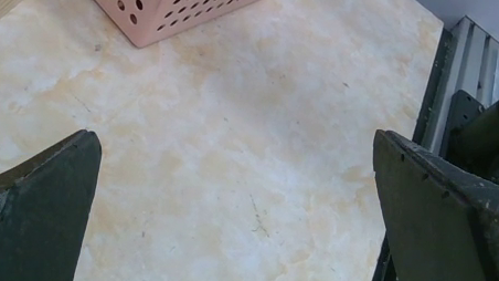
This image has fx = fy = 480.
Would the hand remain short of the basket at (156, 1) following a 10cm forward move along its axis? True or false? -> True
Gripper needs to go left or right to reach the basket at (156, 1)? -> Left
